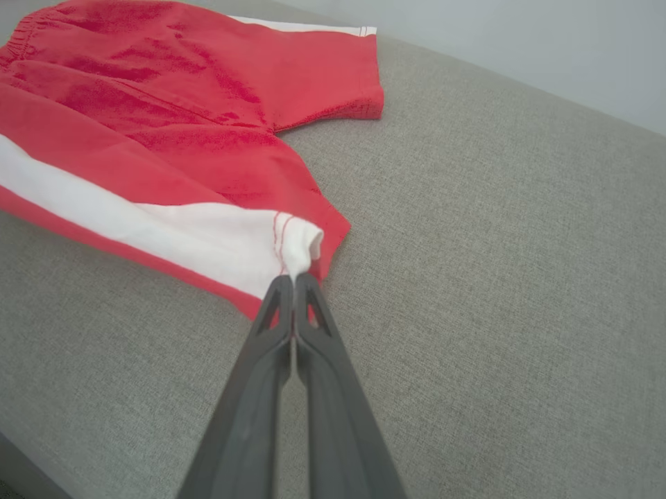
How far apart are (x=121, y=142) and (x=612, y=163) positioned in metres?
0.390

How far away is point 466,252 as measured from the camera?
9.22 inches

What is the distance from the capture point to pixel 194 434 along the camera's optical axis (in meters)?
0.166

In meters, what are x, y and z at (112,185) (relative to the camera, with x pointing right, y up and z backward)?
(-0.123, 0.036, -0.183)

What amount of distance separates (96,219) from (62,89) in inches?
6.72

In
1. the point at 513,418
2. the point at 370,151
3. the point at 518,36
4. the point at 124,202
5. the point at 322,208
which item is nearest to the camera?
the point at 124,202

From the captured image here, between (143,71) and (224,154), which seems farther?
(143,71)

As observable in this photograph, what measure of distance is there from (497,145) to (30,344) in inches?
14.39

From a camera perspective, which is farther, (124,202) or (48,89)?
(48,89)

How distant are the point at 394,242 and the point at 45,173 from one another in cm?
20.3

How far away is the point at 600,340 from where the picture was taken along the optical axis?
21.3cm

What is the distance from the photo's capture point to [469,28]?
19.58 inches

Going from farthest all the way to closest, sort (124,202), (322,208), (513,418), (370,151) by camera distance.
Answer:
(370,151)
(322,208)
(513,418)
(124,202)

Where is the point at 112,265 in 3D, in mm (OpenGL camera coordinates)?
(-142, -10, -208)

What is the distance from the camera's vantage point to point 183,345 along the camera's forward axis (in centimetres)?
18.7

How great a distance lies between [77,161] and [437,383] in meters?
0.248

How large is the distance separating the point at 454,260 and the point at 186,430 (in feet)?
0.623

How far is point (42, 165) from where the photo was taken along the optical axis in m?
0.168

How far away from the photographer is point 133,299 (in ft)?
0.649

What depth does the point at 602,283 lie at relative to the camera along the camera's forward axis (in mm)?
236

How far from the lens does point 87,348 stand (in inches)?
7.19

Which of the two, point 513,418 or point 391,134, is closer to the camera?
point 513,418

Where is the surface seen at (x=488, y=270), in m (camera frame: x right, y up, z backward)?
(0.101, -0.014, -0.229)
